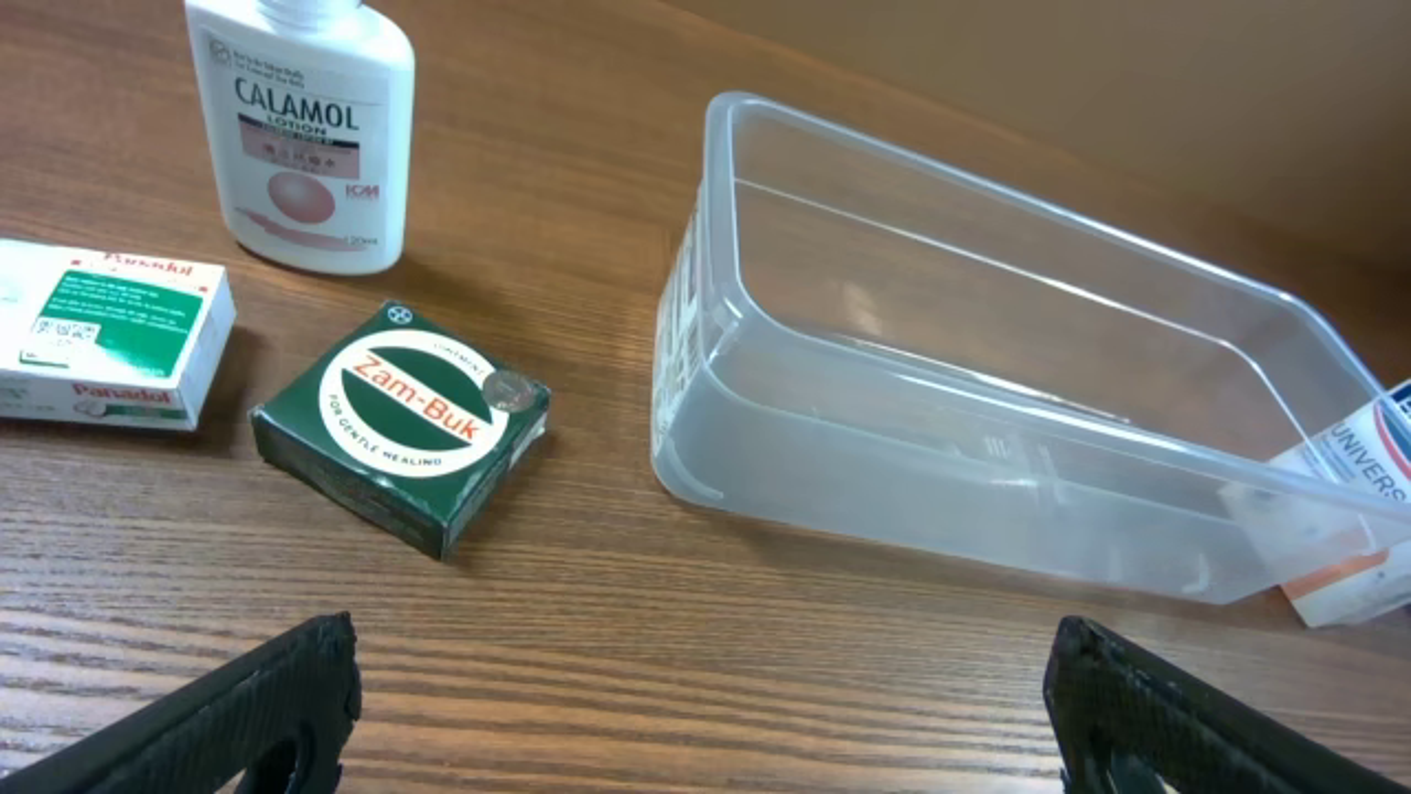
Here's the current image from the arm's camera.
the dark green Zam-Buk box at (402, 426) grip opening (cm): 6.5
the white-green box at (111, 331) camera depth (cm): 19.8
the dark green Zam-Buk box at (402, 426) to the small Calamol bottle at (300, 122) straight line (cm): 10.1
